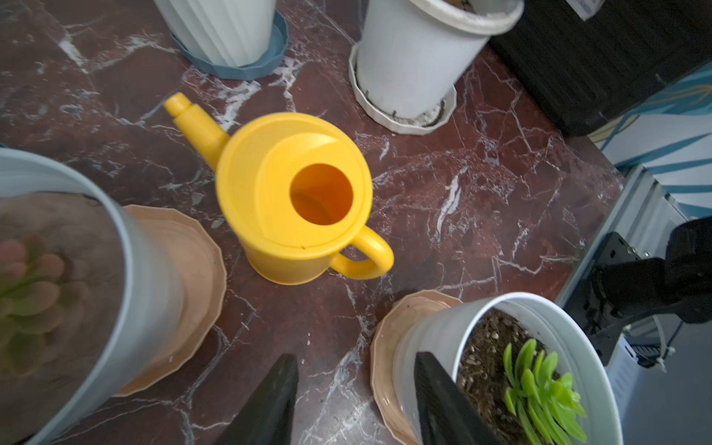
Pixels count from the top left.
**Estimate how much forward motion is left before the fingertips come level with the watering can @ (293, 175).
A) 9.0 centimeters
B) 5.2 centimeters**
A

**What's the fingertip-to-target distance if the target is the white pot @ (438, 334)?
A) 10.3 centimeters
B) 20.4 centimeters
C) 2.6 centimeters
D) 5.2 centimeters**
A

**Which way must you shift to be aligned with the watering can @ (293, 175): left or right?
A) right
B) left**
B

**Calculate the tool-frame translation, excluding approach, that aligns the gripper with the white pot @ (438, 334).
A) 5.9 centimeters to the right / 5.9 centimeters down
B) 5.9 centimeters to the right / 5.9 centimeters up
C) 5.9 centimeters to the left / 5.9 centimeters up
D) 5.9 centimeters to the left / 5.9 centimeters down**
A

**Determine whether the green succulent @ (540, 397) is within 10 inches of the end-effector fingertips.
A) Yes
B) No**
A

